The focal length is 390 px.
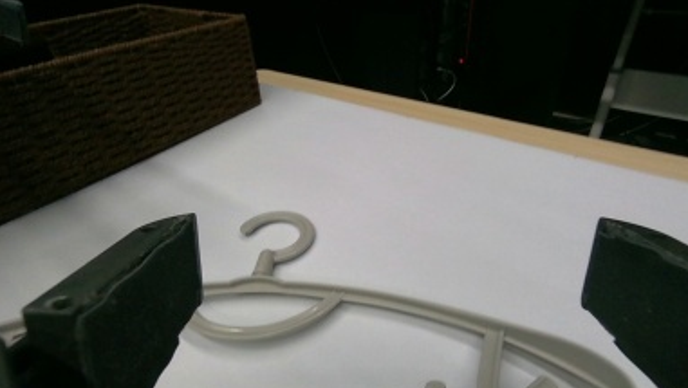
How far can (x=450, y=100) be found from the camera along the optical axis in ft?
5.96

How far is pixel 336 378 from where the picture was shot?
22.9 cm

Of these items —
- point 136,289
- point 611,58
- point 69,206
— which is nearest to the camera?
point 136,289

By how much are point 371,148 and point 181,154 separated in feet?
0.74

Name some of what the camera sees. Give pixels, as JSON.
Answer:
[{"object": "hanger", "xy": [257, 286]}]

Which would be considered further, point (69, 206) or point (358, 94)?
point (358, 94)

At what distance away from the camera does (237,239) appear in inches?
13.25

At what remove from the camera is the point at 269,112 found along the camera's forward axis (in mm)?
548

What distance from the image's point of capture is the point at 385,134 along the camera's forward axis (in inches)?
18.60

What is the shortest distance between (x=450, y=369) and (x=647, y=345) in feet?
0.56

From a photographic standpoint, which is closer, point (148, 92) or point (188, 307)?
point (188, 307)

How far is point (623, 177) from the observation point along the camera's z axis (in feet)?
1.18

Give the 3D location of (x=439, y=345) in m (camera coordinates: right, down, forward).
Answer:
(0.059, 0.094, 0.240)

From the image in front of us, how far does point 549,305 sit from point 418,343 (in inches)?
3.65

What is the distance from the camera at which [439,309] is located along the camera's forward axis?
0.845ft

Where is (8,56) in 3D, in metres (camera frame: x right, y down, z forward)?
(-0.471, -0.193, 0.558)

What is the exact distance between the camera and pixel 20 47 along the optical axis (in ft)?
1.77
